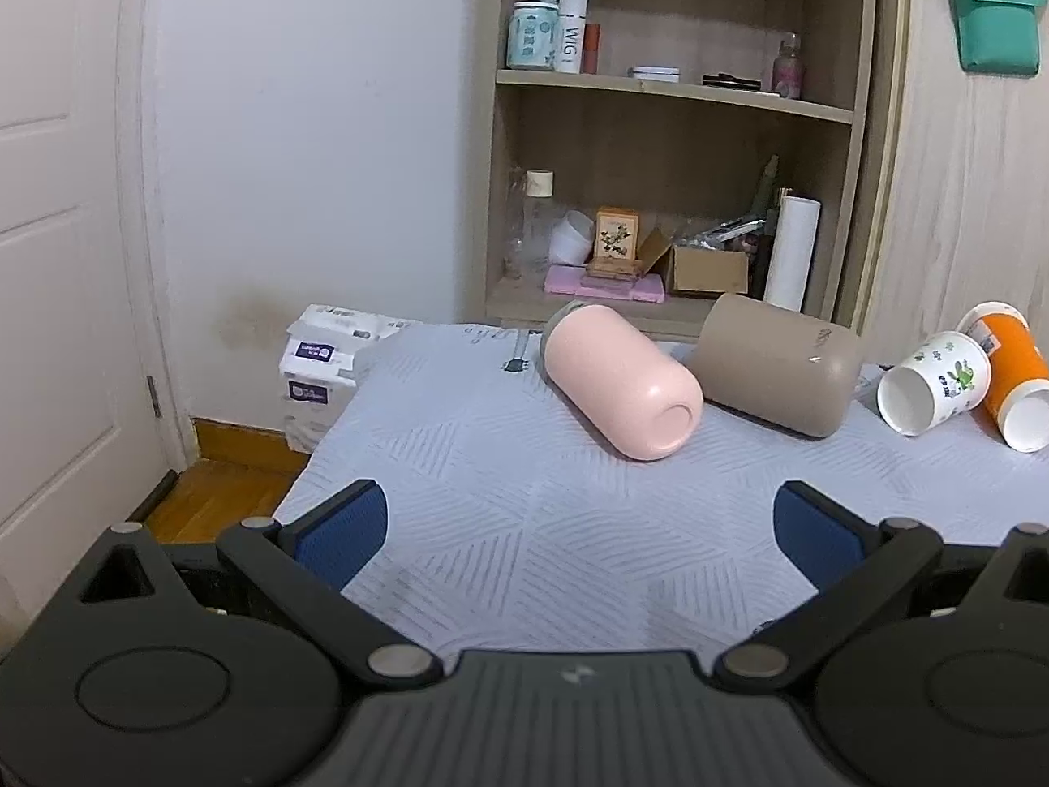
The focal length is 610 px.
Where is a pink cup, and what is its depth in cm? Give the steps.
Position in the image: (640, 397)
Edge pixels: (584, 414), (654, 344)
Apparent size = sqrt((654 - 584)^2 + (414 - 344)^2) = 99 px
Actual size: about 5.8 cm
Depth = focal length * actual size / apparent size = 610 * 5.8 / 99 = 35.7 cm
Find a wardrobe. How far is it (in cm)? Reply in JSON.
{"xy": [1023, 186], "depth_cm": 63.1}
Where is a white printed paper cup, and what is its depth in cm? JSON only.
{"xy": [942, 380], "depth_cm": 37.5}
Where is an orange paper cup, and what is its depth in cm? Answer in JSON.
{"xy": [1023, 402], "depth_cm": 37.0}
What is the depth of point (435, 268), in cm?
116.7
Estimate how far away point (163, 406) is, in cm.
123.9
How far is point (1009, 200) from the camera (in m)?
0.641
